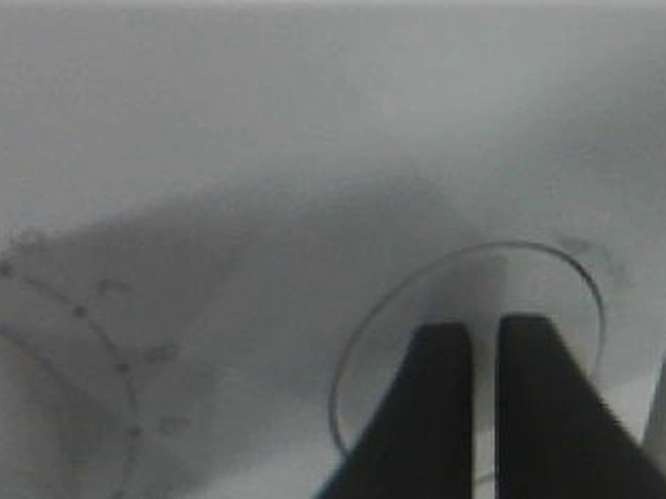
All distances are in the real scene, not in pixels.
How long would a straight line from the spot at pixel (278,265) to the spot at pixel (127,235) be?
1.5 cm
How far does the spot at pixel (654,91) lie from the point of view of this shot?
11.2 cm
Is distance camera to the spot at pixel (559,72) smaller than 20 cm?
yes
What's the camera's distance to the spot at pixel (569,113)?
11.0 cm
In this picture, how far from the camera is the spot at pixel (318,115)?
10.1 cm
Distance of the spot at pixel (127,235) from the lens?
10.2 cm
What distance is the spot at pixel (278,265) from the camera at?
10.8 cm
